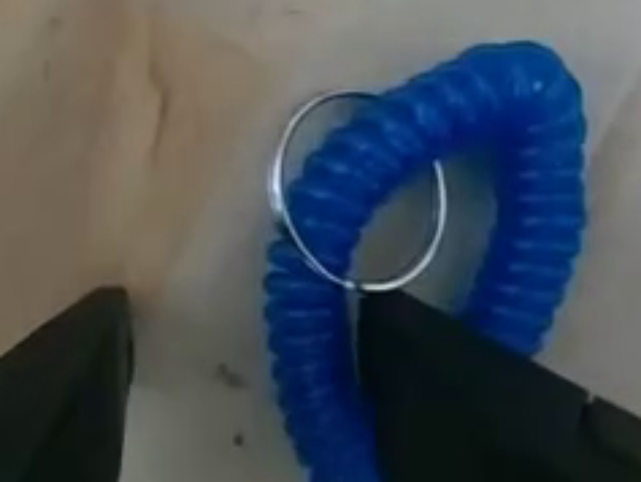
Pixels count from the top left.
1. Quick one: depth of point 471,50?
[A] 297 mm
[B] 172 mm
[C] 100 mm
[C] 100 mm
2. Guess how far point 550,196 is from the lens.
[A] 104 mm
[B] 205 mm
[A] 104 mm
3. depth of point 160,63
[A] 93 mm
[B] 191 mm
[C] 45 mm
[A] 93 mm
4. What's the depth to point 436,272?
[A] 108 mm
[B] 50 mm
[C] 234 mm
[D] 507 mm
[A] 108 mm
